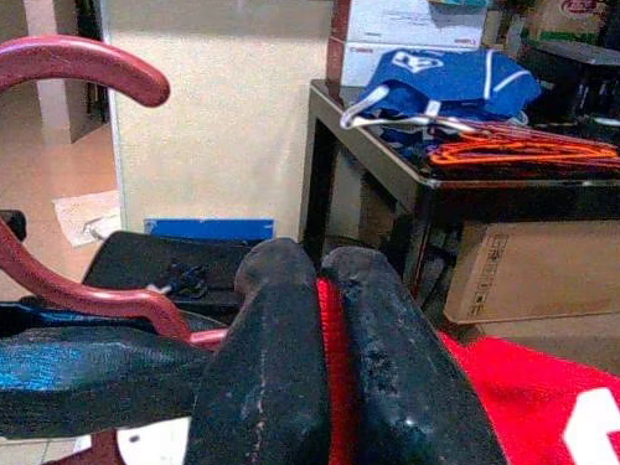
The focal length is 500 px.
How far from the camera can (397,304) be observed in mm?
75

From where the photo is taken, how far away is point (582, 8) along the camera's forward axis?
49.14 inches

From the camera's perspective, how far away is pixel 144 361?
0.14 meters

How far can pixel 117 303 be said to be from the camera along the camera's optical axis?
0.14 m

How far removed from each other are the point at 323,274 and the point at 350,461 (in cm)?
3.8

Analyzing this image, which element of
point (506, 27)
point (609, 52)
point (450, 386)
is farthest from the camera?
point (506, 27)

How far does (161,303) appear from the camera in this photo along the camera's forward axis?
14.2 centimetres

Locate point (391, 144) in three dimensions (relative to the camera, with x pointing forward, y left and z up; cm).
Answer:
(88.8, -14.1, 15.6)

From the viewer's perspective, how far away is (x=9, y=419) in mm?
127

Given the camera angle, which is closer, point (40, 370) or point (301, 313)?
point (301, 313)

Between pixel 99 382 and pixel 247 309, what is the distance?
0.258ft

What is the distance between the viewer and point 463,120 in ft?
3.26

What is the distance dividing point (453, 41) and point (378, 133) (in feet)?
1.55

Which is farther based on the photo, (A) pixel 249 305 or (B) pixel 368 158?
(B) pixel 368 158

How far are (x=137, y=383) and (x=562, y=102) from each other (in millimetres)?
1126

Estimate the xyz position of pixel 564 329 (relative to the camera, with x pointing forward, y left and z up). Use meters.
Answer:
(0.921, -0.449, -0.171)

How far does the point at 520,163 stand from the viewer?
0.82m

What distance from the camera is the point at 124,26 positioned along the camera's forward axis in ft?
3.88

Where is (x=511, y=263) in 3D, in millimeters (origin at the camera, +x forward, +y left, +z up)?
(868, -337, -52)

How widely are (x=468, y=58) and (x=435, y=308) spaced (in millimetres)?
539

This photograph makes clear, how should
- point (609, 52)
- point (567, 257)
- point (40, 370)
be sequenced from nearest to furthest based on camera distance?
point (40, 370), point (567, 257), point (609, 52)

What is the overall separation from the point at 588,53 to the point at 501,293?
1.748ft
